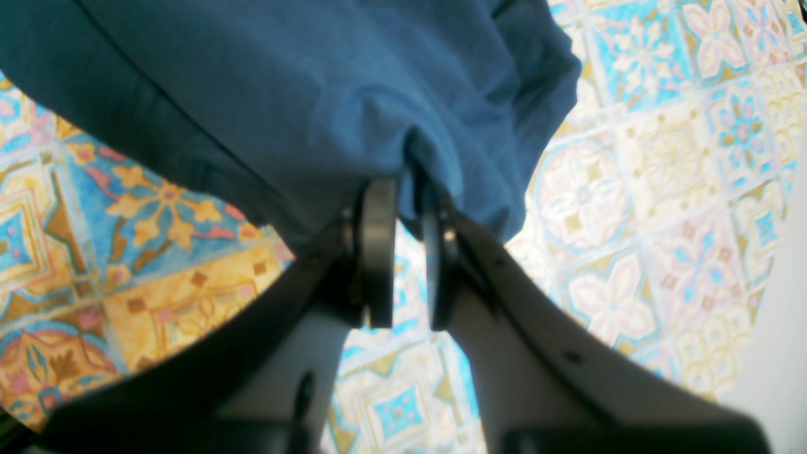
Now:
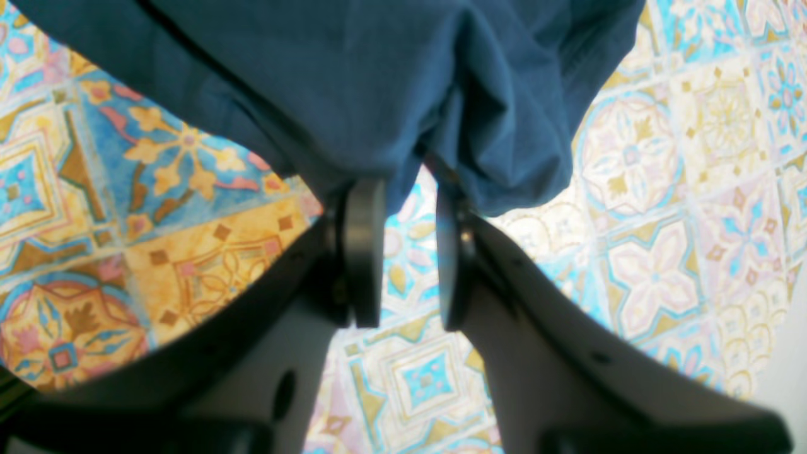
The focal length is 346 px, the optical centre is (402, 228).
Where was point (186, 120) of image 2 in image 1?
[167, 177]
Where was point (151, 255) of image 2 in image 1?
[129, 303]
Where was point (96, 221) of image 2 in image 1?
[77, 272]
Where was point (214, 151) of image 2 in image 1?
[192, 204]
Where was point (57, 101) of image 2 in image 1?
[44, 162]
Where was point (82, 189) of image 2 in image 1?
[65, 243]
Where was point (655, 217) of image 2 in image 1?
[609, 250]
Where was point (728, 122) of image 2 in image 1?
[673, 162]
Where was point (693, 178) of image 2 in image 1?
[642, 214]
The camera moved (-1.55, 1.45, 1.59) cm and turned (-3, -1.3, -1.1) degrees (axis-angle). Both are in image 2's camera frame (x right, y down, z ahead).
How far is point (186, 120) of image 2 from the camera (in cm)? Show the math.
In image 1: (167, 177)
Lens distortion: small
Corrected for the turn = (167, 177) rotated by (3, 1.3, 1.1) degrees = (177, 155)
Disparity in y = 155 - 120 = 35 px
Pixels from centre = 155 - 228 = -73 px
Depth = (focal length * move down - pixels from centre * move ahead) / disparity = (346 * 1.45 - (-73) * 1.59) / 35 = (501.7 - (-116.07)) / 35 = 617.77 / 35 = 17.7 cm
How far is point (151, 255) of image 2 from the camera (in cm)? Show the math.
In image 1: (129, 303)
Lens distortion: small
Corrected for the turn = (129, 303) rotated by (3, 1.3, 1.1) degrees = (143, 278)
Disparity in y = 278 - 255 = 23 px
Pixels from centre = 278 - 228 = 50 px
Depth = (focal length * move down - pixels from centre * move ahead) / disparity = (346 * 1.45 - 50 * 1.59) / 23 = (501.7 - 79.5) / 23 = 422.2 / 23 = 18.4 cm
